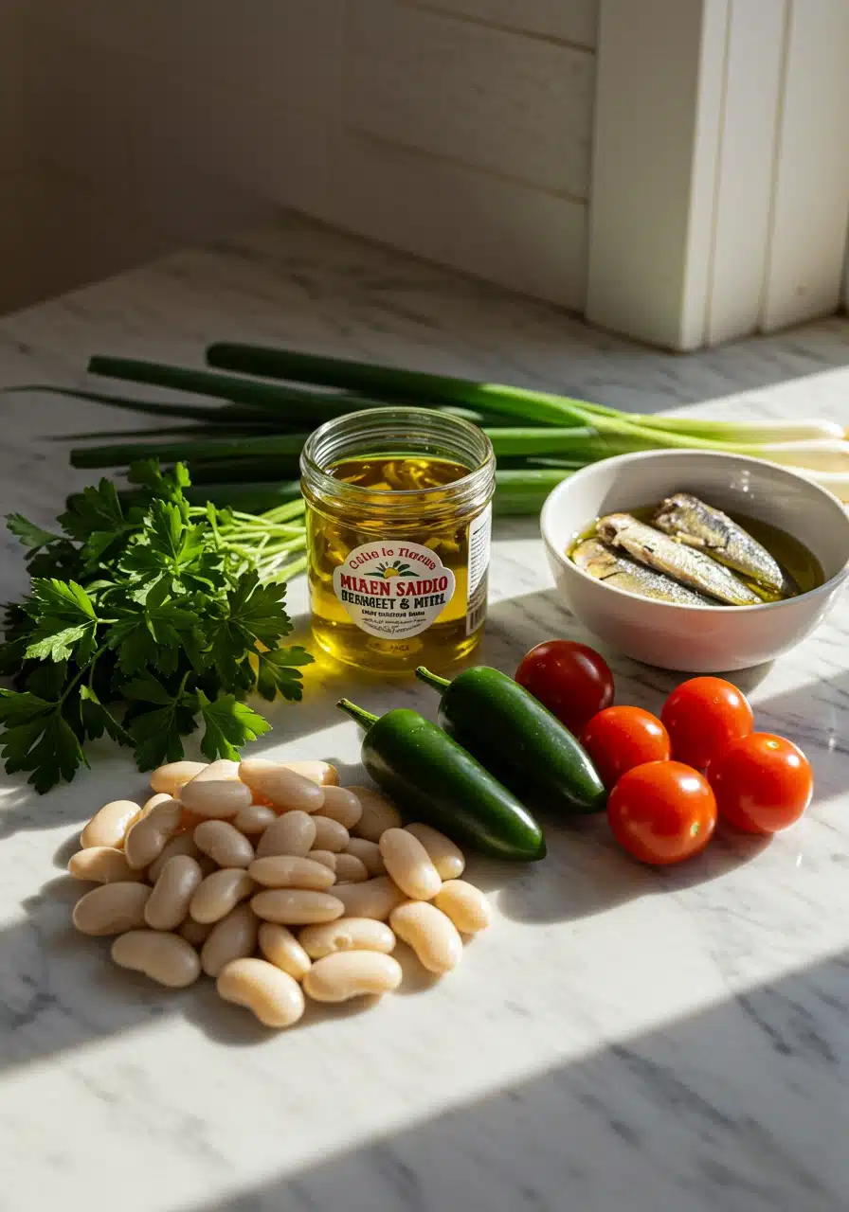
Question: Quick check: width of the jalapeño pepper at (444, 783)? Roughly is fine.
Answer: 25 mm

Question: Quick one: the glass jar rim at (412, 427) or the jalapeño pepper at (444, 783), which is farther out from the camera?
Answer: the glass jar rim

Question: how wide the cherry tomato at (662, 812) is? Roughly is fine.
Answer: 34 mm

